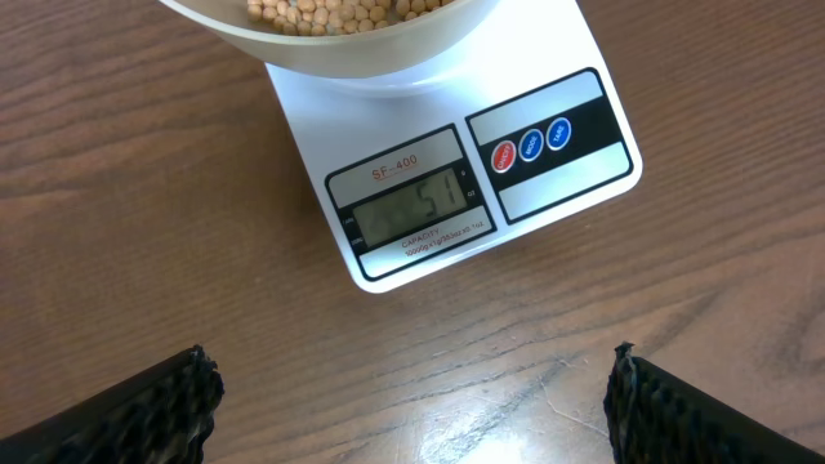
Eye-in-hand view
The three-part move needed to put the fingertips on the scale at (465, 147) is 2.4 cm right, 2.1 cm up and 12.5 cm forward.
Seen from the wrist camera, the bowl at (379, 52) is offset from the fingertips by 1.1 cm left.
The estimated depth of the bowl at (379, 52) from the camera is 13.2 cm.
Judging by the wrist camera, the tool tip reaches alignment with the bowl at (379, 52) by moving up.
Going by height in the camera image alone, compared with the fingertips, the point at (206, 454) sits lower.
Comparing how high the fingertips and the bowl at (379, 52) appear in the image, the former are lower.
